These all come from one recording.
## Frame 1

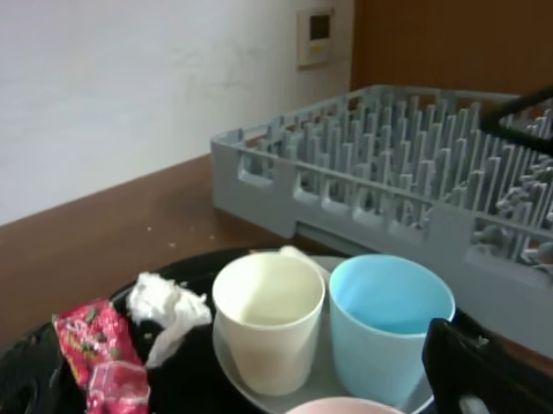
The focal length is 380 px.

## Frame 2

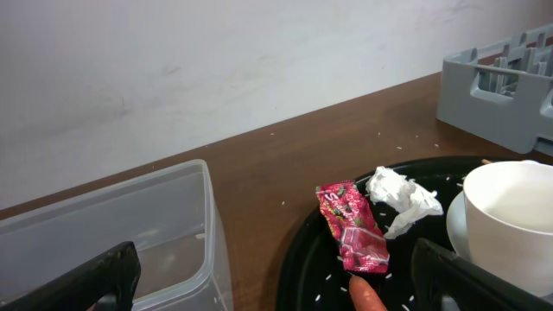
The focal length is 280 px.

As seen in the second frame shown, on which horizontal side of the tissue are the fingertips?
Left.

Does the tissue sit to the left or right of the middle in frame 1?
Left.

